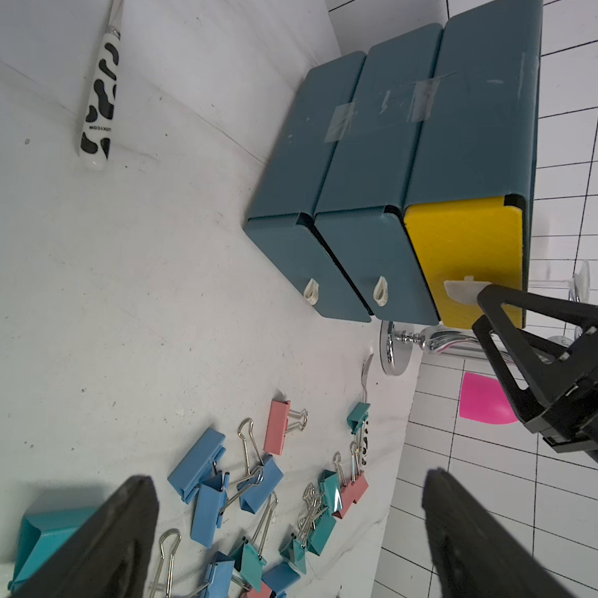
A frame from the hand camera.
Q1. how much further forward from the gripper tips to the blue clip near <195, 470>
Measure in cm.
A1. 12.7 centimetres

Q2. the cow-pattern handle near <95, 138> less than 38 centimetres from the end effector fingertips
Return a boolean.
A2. true

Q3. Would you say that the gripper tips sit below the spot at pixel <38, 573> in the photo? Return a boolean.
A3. false

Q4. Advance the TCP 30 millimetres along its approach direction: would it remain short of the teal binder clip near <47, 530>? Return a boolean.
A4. true

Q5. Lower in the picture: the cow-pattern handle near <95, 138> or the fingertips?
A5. the fingertips

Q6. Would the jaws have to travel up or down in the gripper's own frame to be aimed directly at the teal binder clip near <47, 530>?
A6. down

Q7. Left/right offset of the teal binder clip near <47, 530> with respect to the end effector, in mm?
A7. left by 127 millimetres

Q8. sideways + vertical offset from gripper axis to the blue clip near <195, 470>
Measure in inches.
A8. left by 2.7 inches and down by 6.3 inches

